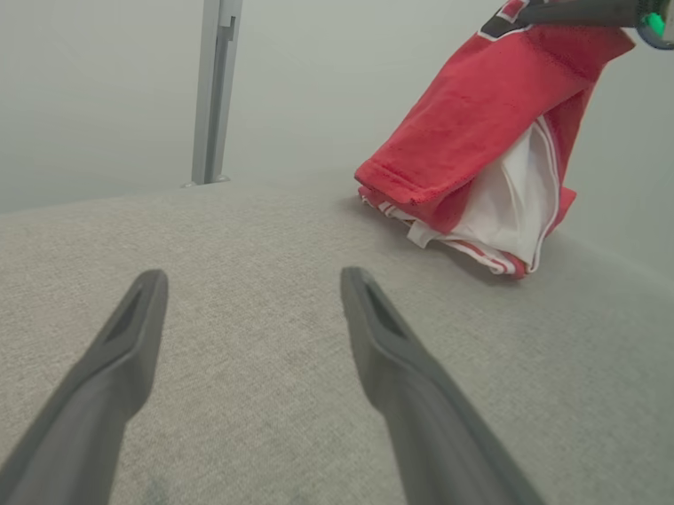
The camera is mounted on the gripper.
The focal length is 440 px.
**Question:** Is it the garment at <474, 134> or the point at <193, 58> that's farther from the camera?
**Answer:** The point at <193, 58>

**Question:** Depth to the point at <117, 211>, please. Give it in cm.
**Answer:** 29.3 cm

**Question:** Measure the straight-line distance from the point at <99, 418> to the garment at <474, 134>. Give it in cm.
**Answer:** 31.7 cm

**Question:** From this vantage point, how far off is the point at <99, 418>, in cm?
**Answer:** 6.1 cm

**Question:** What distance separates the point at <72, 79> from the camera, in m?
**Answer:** 0.485 m

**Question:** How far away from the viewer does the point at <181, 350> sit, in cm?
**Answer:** 18.4 cm

